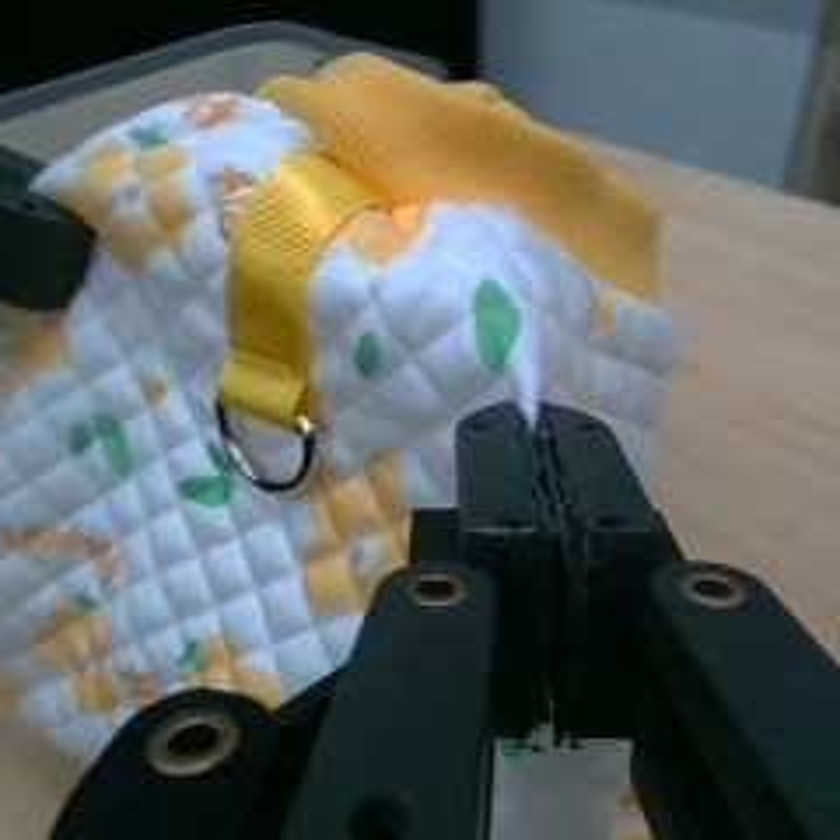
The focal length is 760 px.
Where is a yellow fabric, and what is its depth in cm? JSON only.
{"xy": [309, 197], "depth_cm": 14.4}
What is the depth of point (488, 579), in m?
0.070
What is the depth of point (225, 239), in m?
0.142
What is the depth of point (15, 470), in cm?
17.2
